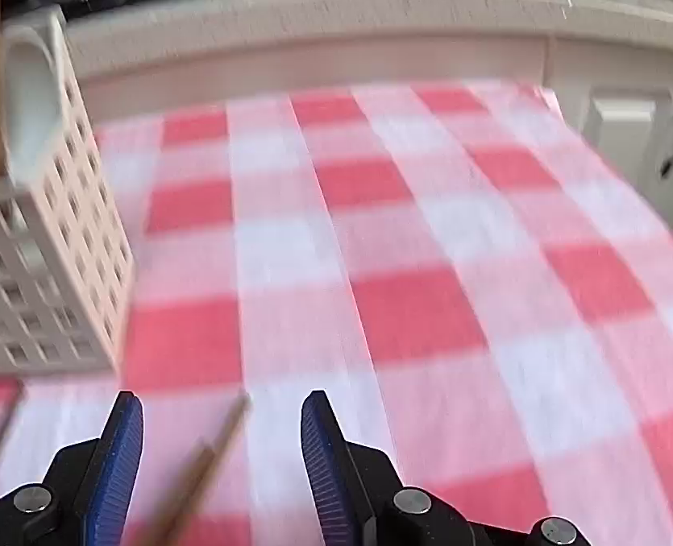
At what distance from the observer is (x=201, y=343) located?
8.85 inches

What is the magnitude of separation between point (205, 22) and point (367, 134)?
16.0cm

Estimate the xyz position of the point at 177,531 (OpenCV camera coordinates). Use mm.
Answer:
(-54, 95, 157)

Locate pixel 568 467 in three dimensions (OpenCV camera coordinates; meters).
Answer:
(0.099, 0.076, 0.177)

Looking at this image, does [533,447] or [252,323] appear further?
[252,323]

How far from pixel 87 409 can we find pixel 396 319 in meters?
0.149

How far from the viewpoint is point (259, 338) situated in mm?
228

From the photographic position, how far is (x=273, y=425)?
0.194 metres

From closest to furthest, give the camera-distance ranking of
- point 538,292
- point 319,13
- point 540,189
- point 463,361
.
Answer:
point 463,361, point 538,292, point 540,189, point 319,13

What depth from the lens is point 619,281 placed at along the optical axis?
254mm

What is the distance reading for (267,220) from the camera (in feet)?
0.968

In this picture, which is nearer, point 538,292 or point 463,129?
point 538,292

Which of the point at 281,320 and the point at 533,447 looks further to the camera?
the point at 281,320

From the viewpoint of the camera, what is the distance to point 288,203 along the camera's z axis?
1.006 ft

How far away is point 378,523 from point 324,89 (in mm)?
416

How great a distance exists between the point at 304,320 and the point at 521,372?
10.6cm

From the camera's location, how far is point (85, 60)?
35.3 cm

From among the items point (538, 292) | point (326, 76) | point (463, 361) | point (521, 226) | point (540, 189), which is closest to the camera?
point (463, 361)

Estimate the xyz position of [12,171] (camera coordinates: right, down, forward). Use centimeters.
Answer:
(-13.3, -4.5, 17.4)

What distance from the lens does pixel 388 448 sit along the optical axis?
0.187 meters

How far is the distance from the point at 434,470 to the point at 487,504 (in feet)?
0.083

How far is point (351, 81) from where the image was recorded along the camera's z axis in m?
0.436

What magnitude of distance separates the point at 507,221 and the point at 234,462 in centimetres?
20.9
